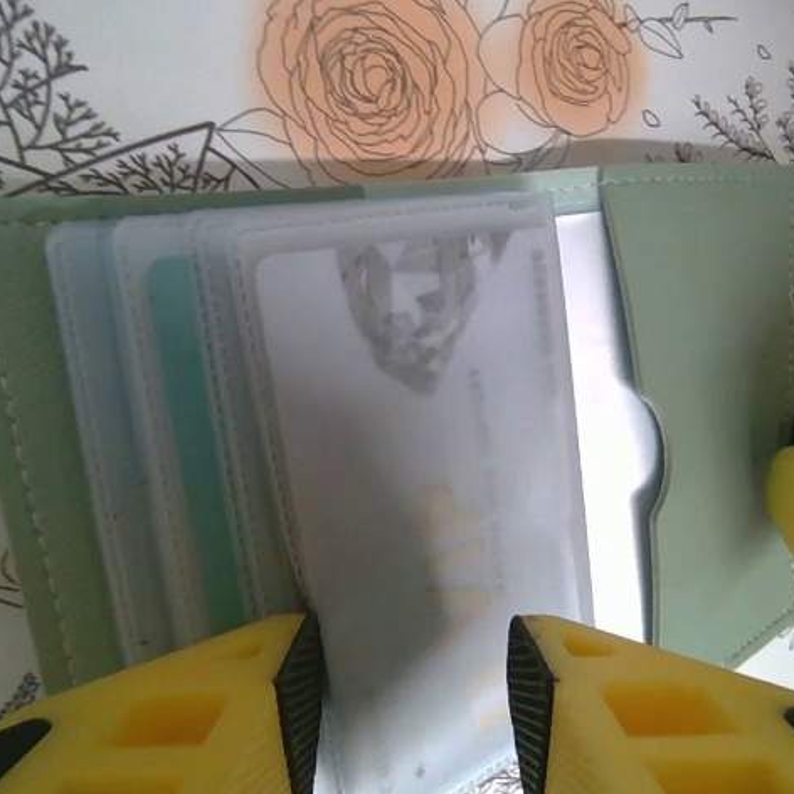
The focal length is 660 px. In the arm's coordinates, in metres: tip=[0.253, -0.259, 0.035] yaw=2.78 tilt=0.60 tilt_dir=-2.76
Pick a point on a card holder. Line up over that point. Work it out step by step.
Card holder: at (710, 337)
Spot straight below the gripper: (390, 622)
Gap right in the image ≈ 0.076 m
Gap up in the image ≈ 0.045 m
Image right, in the arm's axes = (cos(yaw), sin(yaw)) = (cos(2.78), sin(2.78)) = (-0.935, 0.354)
Image up, in the arm's axes = (-sin(yaw), cos(yaw)) = (-0.354, -0.935)
Move = gap right · image right + gap up · image up = 0.076 · (-0.935, 0.354) + 0.045 · (-0.354, -0.935) = (-0.087, -0.015) m
Goal = tip + move = (0.253, -0.259) + (-0.087, -0.015) = (0.166, -0.274) m
Length of the move = √((-0.087)² + (-0.015)²) = 0.088 m
Lined up to begin with (within 0.02 m)? 0.088 ≥ 0.02, so no
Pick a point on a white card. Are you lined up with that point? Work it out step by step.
White card: at (416, 421)
Spot straight below the gripper: (390, 622)
Gap right in the image ≈ 0.005 m
Gap up in the image ≈ 0.032 m
Image right, in the arm's axes = (cos(yaw), sin(yaw)) = (cos(2.78), sin(2.78)) = (-0.935, 0.354)
Image up, in the arm's axes = (-sin(yaw), cos(yaw)) = (-0.354, -0.935)
Move = gap right · image right + gap up · image up = 0.005 · (-0.935, 0.354) + 0.032 · (-0.354, -0.935) = (-0.016, -0.028) m
Goal = tip + move = (0.253, -0.259) + (-0.016, -0.028) = (0.237, -0.287) m
Length of the move = √((-0.016)² + (-0.028)²) = 0.032 m
Lined up (within 0.02 m)? 0.032 ≥ 0.02, so no
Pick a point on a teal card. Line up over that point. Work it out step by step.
Teal card: at (197, 455)
Spot straight below the gripper: (390, 622)
Gap right in the image ≈ -0.027 m
Gap up in the image ≈ 0.028 m
Image right, in the arm's axes = (cos(yaw), sin(yaw)) = (cos(2.78), sin(2.78)) = (-0.935, 0.354)
Image up, in the arm's axes = (-sin(yaw), cos(yaw)) = (-0.354, -0.935)
Move = gap right · image right + gap up · image up = -0.027 · (-0.935, 0.354) + 0.028 · (-0.354, -0.935) = (0.015, -0.036) m
Goal = tip + move = (0.253, -0.259) + (0.015, -0.036) = (0.268, -0.295) m
Length of the move = √(0.015² + (-0.036)²) = 0.039 m
Lined up to begin with (within 0.02 m)? 0.039 ≥ 0.02, so no
